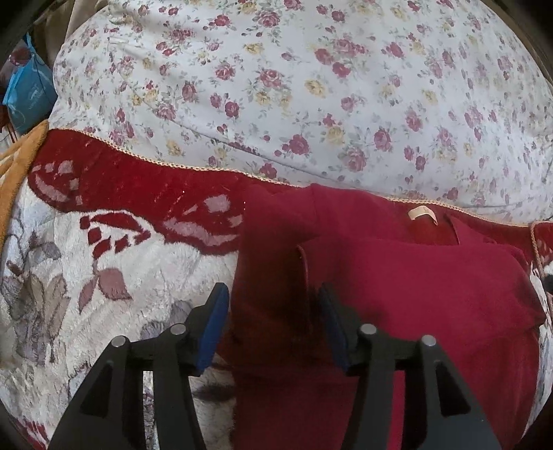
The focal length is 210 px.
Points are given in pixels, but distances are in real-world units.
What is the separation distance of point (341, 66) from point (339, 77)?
0.057 ft

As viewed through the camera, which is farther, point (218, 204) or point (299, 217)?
point (218, 204)

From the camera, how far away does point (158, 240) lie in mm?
192

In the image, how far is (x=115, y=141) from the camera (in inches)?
10.17

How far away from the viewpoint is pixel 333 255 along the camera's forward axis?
13.1cm

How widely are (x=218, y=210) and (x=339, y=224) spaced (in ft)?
0.40

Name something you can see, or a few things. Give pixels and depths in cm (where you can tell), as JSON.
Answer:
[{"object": "cream neck label", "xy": [422, 212], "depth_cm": 22.7}, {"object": "rose-printed quilt", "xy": [311, 87], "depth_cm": 21.9}, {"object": "plush red-and-cream blanket", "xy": [104, 270], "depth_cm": 16.9}, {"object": "blue bag", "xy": [31, 93]}, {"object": "raised fold ridge", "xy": [304, 273], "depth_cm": 12.5}, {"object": "orange fabric", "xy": [21, 163]}]

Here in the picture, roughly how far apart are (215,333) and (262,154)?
22.9 centimetres

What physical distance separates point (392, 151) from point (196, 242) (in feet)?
0.86

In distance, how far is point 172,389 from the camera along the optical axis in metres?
0.05

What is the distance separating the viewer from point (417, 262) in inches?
5.51

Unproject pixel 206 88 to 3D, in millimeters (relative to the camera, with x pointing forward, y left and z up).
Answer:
(226, 89, 191)

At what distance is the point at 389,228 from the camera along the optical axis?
199 millimetres

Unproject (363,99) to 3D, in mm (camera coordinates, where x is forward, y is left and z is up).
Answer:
(215, -115, 168)

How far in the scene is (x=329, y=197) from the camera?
21.7 centimetres

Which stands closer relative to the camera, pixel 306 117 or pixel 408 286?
pixel 408 286

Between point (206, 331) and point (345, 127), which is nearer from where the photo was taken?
point (206, 331)

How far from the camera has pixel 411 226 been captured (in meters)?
0.22
